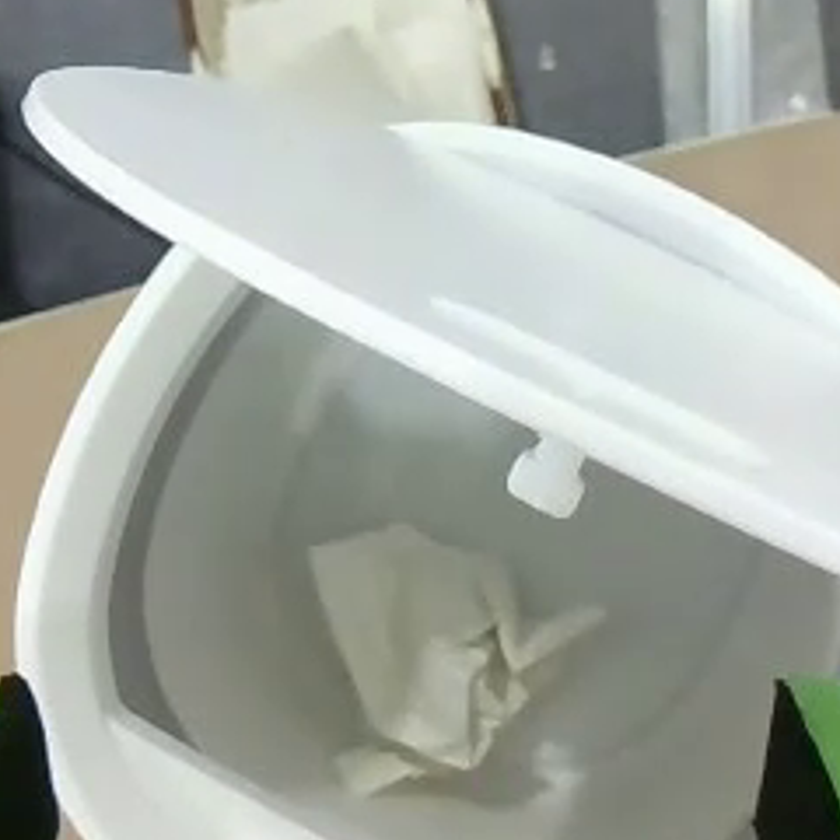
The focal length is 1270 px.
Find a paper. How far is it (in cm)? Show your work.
Location: (442, 652)
Edges: (344, 664), (587, 631)
Span in pixels = √((587 - 344)² + (664 - 631)²) = 245 px
Actual span ≈ 5.9 cm
Distance = focal length × actual span / span in pixels = 1270 × 5.9 / 245 = 30.6 cm
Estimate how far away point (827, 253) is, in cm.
30.3
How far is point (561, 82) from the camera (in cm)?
119.0
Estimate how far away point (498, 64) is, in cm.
101.0
